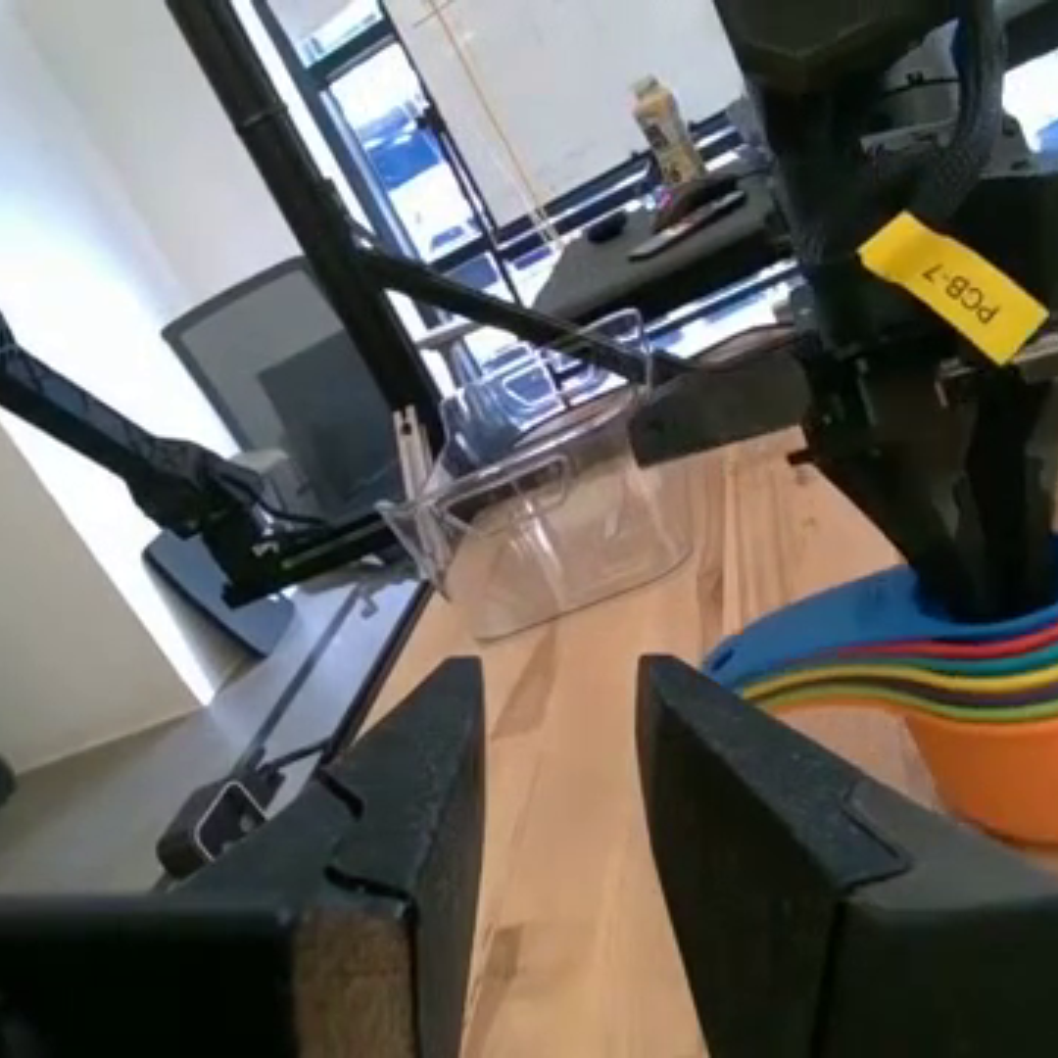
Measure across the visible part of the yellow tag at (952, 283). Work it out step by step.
Physical size ≈ 4.5 cm
Edge pixels: (880, 229), (1028, 341)
Size in the image = sqrt((1028 - 880)^2 + (341 - 229)^2) = 186 px
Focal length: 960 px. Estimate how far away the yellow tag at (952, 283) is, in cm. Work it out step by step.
Distance from the camera = focal length * physical size / size in the image = 960 * 4.5 / 186 = 23.2 cm
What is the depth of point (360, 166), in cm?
359.8
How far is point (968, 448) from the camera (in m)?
0.297
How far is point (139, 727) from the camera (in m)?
3.367
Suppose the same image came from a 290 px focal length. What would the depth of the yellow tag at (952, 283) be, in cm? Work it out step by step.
Distance from the camera = focal length * physical size / size in the image = 290 * 4.5 / 186 = 7.0 cm
